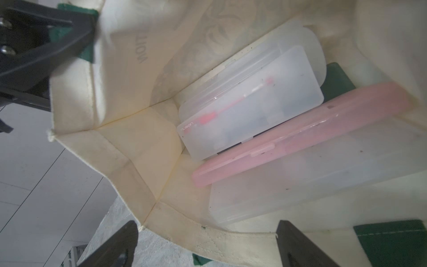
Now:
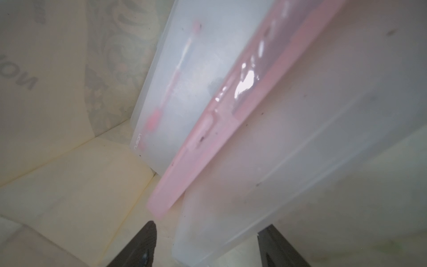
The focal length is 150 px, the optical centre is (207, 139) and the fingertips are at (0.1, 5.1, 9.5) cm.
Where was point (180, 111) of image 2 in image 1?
[228, 120]
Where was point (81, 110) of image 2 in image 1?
[152, 84]
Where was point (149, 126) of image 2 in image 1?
[201, 120]
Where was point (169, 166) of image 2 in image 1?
[228, 158]
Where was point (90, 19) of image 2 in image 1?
[193, 30]
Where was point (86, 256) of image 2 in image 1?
[154, 193]
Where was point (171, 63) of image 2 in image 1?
[241, 90]
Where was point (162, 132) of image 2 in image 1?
[208, 128]
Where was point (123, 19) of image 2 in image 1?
[211, 36]
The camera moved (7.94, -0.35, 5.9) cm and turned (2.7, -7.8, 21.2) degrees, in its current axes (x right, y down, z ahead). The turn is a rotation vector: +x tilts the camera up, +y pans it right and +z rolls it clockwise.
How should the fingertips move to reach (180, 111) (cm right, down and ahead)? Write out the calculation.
Match in image 1: (228, 120)
Lens distortion: small
With the camera's turn undone = (228, 120) rotated by (-2.7, 7.8, -21.2) degrees = (241, 116)
Shift in x = 241 - 180 = 61 px
Pixels from centre = 241 - 207 = 34 px
Depth = (focal length * move right - pixels from centre * move ahead) / shift = (150 * 7.94 - 34 * 5.9) / 61 = (1191 - 200.6) / 61 = 990.4 / 61 = 16.2 cm
Right of the camera = (x - centre x) * depth / focal length = (180 - 207) * 16.2 / 150 = -2.9 cm
Down from the camera = (y - centre y) * depth / focal length = (111 - 139) * 16.2 / 150 = -3.0 cm
From the fingertips = (right, down, depth) - fingertips = (-2.9, -3.0, 16.2) - (0.1, 5.1, 9.5) = (-3.0, -8.1, 6.7) cm
If I closed now, would that point be between the fingertips? no
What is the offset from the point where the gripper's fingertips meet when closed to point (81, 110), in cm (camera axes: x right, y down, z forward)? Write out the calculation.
Match in image 1: (152, 84)
Lens distortion: small
With the camera's turn undone = (152, 84) rotated by (-2.7, 7.8, -21.2) degrees = (161, 113)
Shift in x = 161 - 81 = 80 px
Pixels from centre = 161 - 207 = -46 px
Depth = (focal length * move right - pixels from centre * move ahead) / shift = (150 * 7.94 - (-46) * 5.9) / 80 = (1191 - (-271.4)) / 80 = 1462.4 / 80 = 18.3 cm
Right of the camera ≈ -15.5 cm
Down from the camera ≈ -3.4 cm
From the fingertips = (right, down, depth) - fingertips = (-15.5, -3.4, 18.3) - (0.1, 5.1, 9.5) = (-15.6, -8.5, 8.8) cm
If I closed now, would that point be between the fingertips? no
